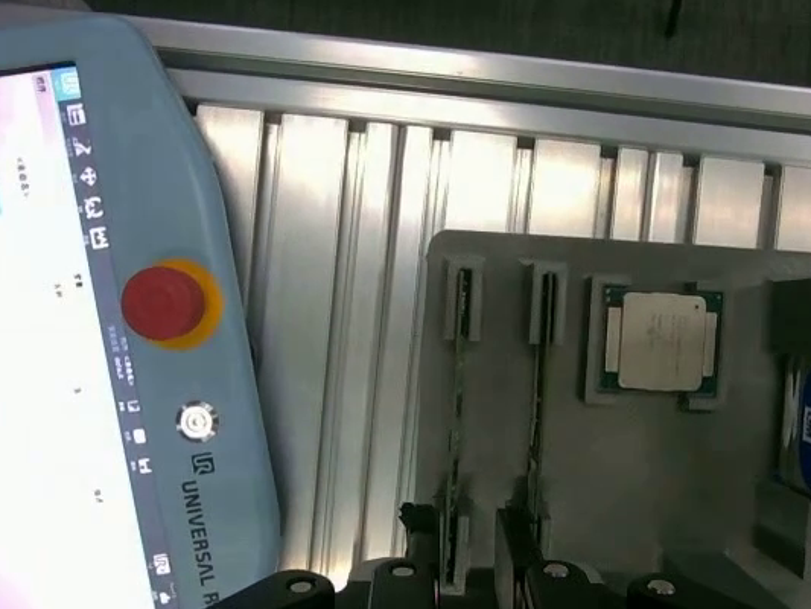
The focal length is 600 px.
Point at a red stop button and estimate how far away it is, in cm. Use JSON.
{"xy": [162, 302], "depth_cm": 23.1}
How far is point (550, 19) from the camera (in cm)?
109.7
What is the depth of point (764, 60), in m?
1.110
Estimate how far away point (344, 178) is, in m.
0.286
